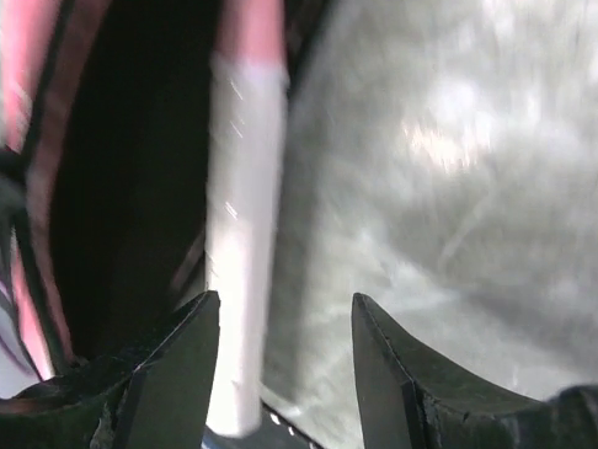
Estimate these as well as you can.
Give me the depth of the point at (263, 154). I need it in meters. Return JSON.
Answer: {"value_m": 0.174}
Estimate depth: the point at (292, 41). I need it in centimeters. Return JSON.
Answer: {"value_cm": 17.7}
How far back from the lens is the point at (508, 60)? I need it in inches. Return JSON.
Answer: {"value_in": 5.4}
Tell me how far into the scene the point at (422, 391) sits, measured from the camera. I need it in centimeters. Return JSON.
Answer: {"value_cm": 7.3}
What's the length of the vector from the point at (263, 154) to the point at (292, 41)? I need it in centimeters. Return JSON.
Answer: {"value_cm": 4.3}
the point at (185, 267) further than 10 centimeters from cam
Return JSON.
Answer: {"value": true}
